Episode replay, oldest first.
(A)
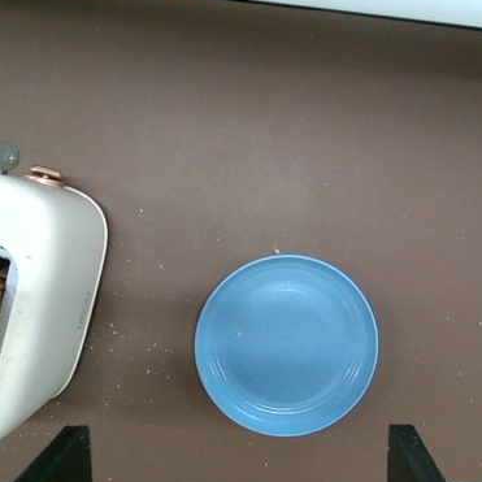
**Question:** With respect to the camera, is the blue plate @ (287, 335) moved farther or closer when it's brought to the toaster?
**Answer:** closer

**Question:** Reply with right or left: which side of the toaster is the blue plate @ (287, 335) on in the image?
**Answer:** right

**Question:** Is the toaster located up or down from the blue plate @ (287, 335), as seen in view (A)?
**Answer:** up

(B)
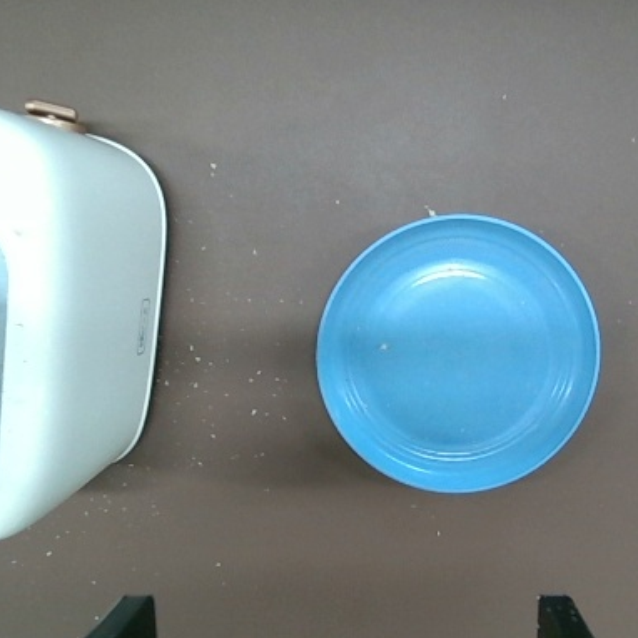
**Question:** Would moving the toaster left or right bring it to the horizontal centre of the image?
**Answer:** right

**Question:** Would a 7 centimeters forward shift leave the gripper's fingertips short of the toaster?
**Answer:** yes

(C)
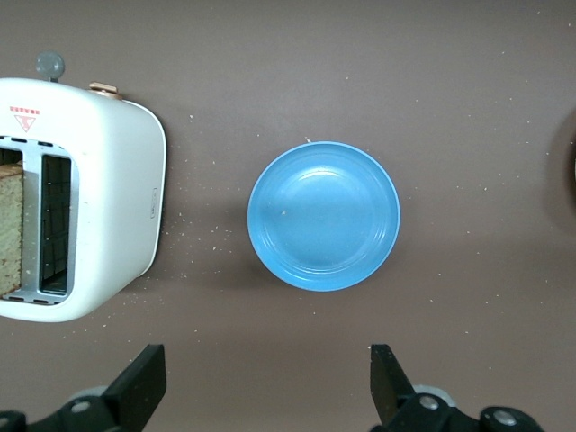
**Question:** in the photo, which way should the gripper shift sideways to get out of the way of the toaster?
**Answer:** right

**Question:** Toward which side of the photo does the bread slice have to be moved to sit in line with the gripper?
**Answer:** right

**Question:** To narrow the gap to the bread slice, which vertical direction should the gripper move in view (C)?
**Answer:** up

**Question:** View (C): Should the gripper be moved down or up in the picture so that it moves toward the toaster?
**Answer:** up

